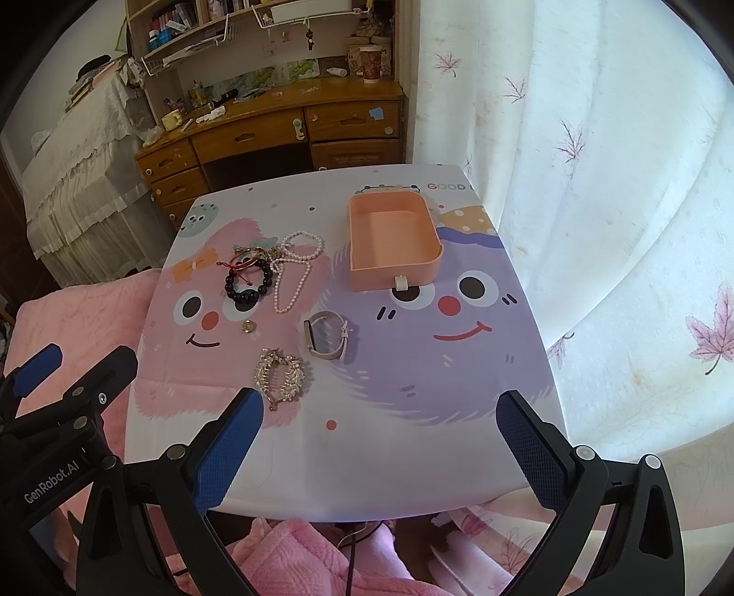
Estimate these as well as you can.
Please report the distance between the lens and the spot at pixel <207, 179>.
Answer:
The spot at pixel <207, 179> sits about 103.7 cm away.
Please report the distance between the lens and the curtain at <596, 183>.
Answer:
The curtain at <596, 183> sits about 23.6 cm away.
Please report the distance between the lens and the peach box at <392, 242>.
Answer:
The peach box at <392, 242> sits about 48.5 cm away.
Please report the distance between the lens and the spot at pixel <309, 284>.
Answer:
The spot at pixel <309, 284> sits about 44.6 cm away.
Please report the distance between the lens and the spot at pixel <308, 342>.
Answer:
The spot at pixel <308, 342> sits about 38.6 cm away.
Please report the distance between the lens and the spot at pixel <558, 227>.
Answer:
The spot at pixel <558, 227> sits about 33.3 cm away.
